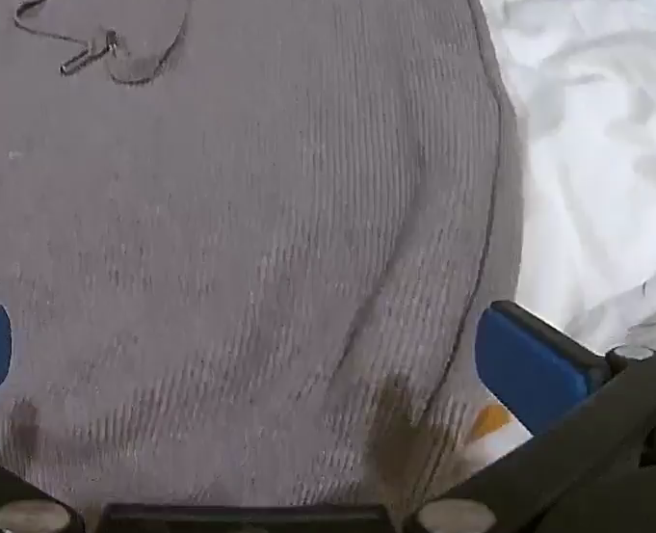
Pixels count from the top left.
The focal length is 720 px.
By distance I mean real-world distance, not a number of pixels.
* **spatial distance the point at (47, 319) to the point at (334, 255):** 11.1 cm
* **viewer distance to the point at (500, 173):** 26.5 cm
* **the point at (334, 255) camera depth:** 26.3 cm
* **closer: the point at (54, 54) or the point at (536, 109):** The point at (536, 109)
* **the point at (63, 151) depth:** 31.5 cm
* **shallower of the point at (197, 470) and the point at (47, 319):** The point at (197, 470)
